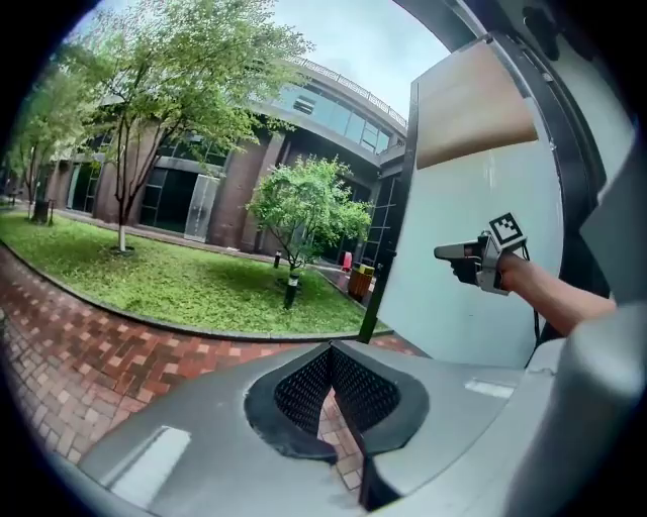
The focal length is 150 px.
- Estimate the camera's range to point (257, 343). Report lengths in feet. Number only.
= 4
- Range to point (299, 138), in feet? Number only.
= 17
- Depth estimate for point (301, 279), please. Report lengths in feet. Number only.
= 13
- Tell me the distance between the camera and point (217, 169). Report lengths in feet. Number only.
= 15
- Need depth of point (212, 352) from the camera. Report lengths in feet. Number only.
= 3
- How far off is point (340, 131) from whoever took this picture, in feet? Number only.
= 19
- Could you estimate how far point (338, 278) is from the camera, in feet? Number only.
= 17
